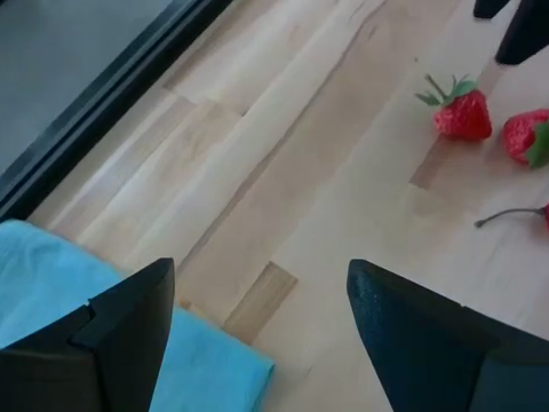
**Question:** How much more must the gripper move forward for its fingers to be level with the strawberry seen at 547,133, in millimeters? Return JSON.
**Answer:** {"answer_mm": 114}

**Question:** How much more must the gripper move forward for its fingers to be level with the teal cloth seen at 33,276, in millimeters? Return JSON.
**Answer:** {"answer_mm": 138}

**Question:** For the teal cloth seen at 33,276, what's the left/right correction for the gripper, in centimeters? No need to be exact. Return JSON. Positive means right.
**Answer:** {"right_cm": -15}

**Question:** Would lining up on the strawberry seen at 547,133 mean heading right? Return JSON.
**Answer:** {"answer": true}

